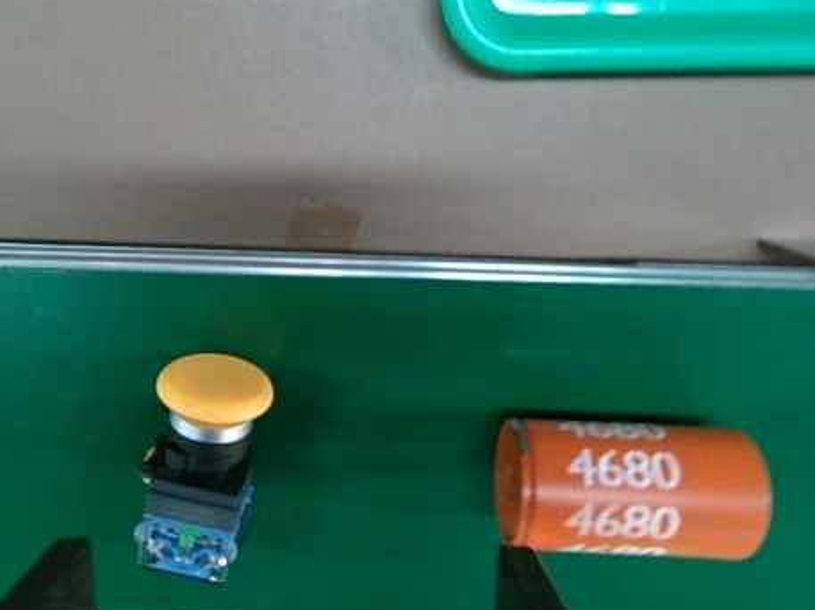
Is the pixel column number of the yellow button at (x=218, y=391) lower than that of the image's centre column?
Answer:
yes
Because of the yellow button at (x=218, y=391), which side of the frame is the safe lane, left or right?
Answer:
right
